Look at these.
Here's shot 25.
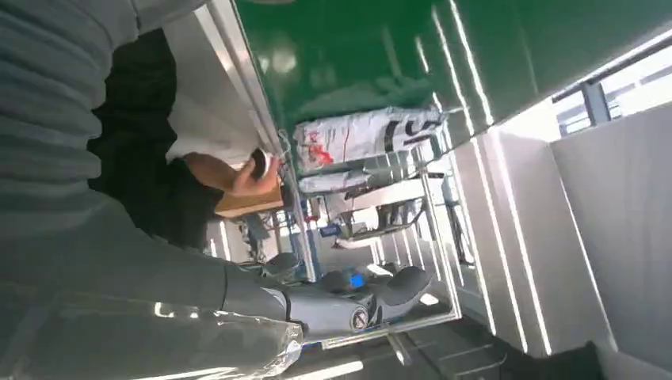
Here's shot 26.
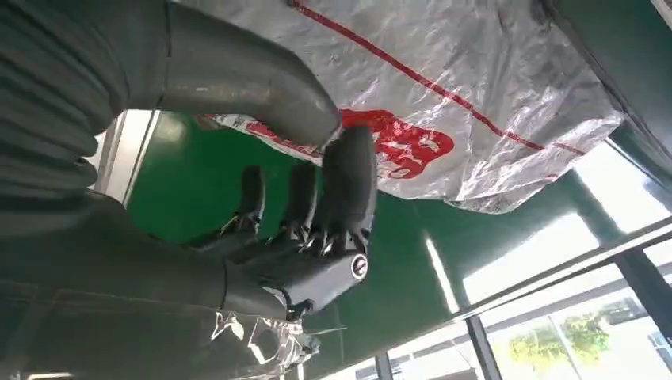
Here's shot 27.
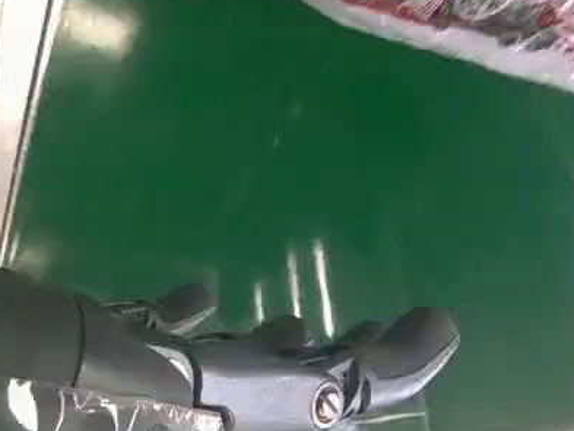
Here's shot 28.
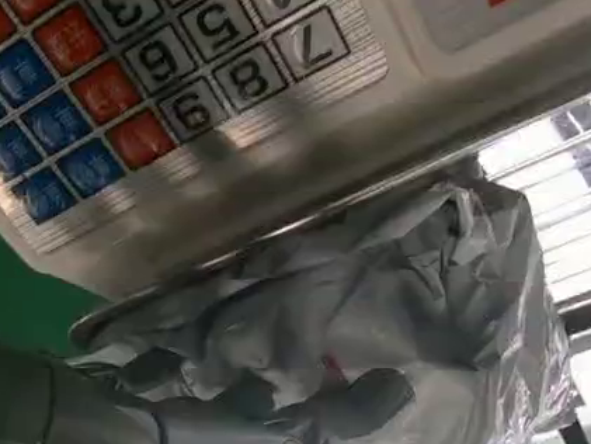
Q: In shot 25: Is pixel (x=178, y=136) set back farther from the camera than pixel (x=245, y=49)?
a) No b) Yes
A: b)
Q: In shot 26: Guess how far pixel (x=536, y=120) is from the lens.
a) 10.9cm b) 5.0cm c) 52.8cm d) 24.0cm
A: d)
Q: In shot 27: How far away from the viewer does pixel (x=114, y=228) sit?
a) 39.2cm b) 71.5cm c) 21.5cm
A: a)
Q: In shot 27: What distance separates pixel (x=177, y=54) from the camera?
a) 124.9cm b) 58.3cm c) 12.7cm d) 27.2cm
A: d)
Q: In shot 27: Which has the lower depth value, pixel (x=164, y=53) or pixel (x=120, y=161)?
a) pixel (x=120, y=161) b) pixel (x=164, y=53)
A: b)
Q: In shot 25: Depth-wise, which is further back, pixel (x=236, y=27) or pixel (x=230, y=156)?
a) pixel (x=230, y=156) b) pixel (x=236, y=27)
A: a)
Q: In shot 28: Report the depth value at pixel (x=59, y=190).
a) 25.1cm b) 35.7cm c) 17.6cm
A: c)
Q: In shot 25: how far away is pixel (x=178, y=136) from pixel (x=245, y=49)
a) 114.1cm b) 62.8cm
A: b)
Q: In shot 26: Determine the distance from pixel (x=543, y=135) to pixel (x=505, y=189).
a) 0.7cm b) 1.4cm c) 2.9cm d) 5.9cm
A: d)
